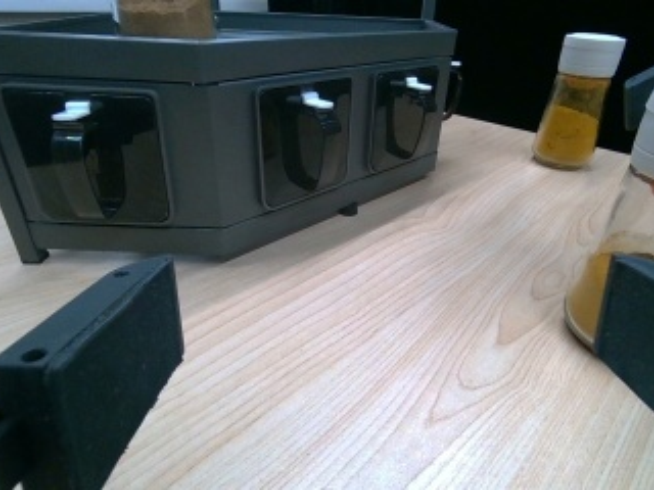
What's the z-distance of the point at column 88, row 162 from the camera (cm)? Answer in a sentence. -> Along the camera's viewing axis, the point at column 88, row 162 is 27.5 cm out.
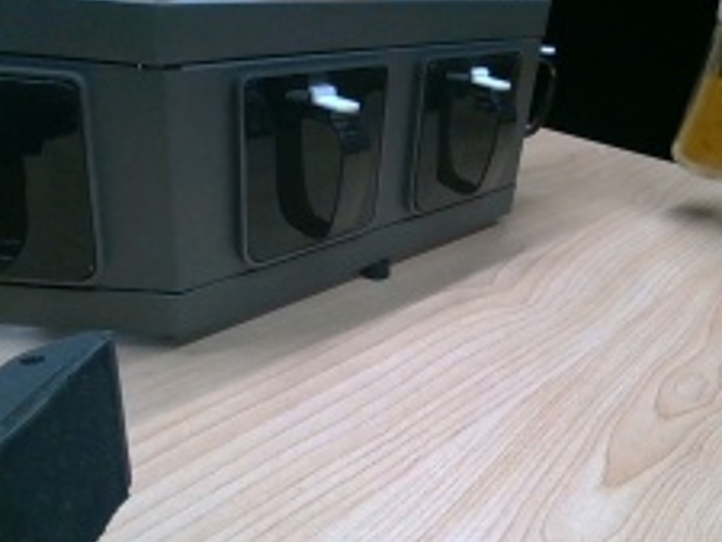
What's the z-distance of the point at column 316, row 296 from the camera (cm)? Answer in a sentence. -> Along the camera's viewing axis, the point at column 316, row 296 is 40.3 cm out.
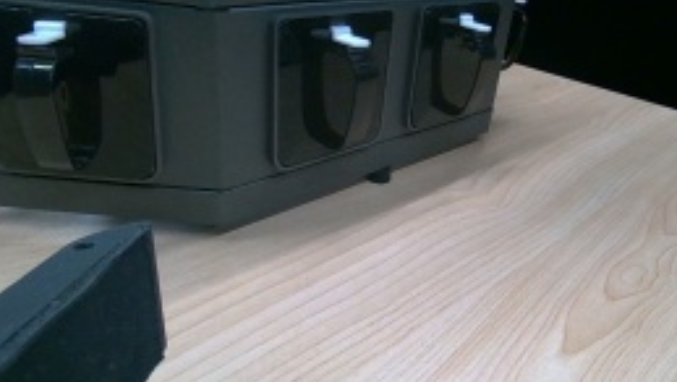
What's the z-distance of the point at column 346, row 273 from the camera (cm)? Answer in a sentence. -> Along the camera's viewing axis, the point at column 346, row 273 is 32.5 cm out.
